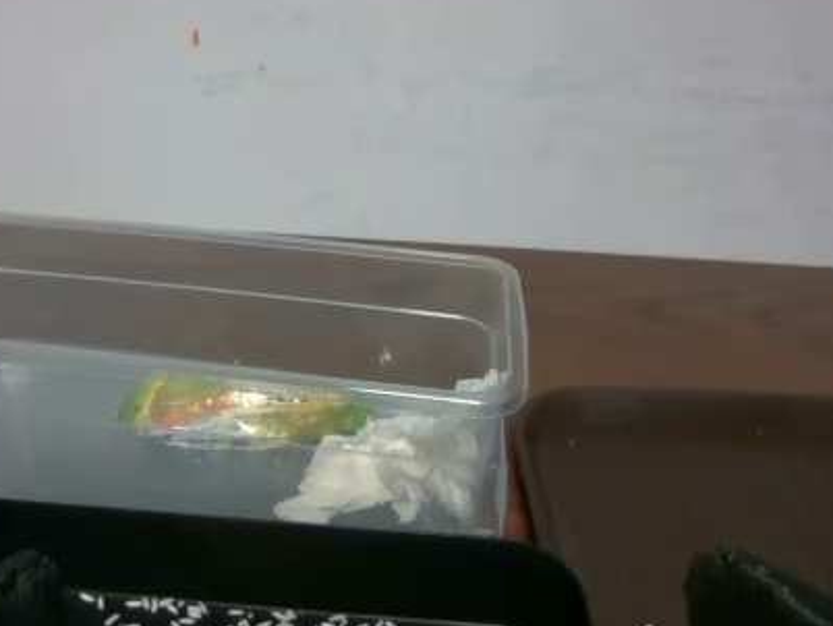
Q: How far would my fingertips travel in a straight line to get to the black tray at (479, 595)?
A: approx 19.1 cm
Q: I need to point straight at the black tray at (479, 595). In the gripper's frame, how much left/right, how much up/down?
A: right: 4.3 cm and down: 13.6 cm
